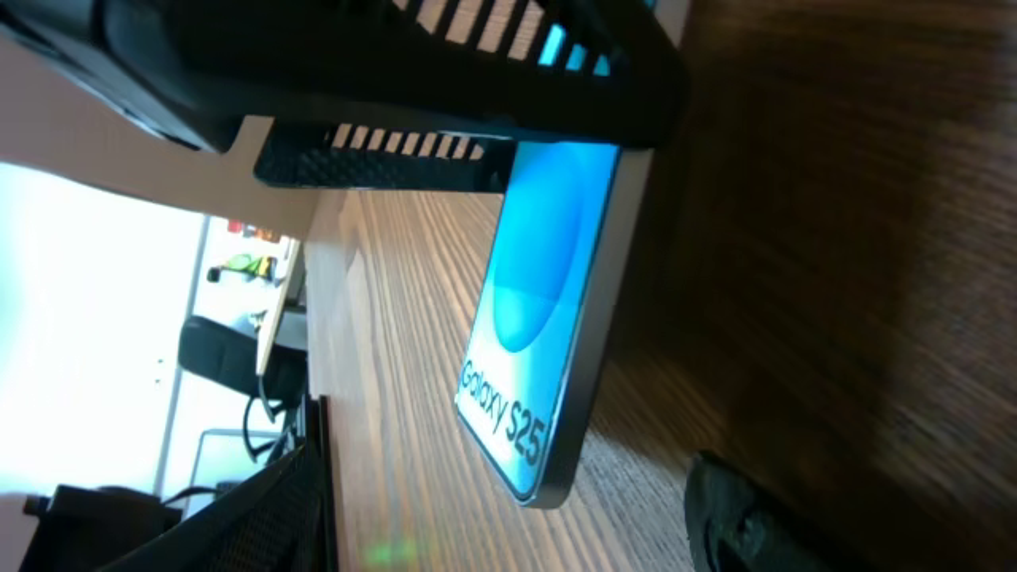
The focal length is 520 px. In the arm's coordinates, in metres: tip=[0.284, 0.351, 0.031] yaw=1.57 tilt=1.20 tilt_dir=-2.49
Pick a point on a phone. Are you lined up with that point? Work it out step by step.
Phone: at (574, 193)
Spot straight below the gripper: (524, 474)
Offset right in the image ≈ 0.017 m
Offset up in the image ≈ 0.054 m
Image right, in the arm's axes = (cos(yaw), sin(yaw)) = (cos(1.57), sin(1.57)) = (0.001, 1.000)
Image up, in the arm's axes = (-sin(yaw), cos(yaw)) = (-1.000, 0.001)
Move = offset right * image right + offset up * image up = 0.017 * (0.001, 1.000) + 0.054 * (-1.000, 0.001) = (-0.054, 0.017) m
New position = tip + move = (0.284, 0.351) + (-0.054, 0.017) = (0.230, 0.368) m
Length of the move = sqrt((-0.054)^2 + 0.017^2) = 0.057 m
Lined up (within 0.02 m)? 0.057 >= 0.02, so no
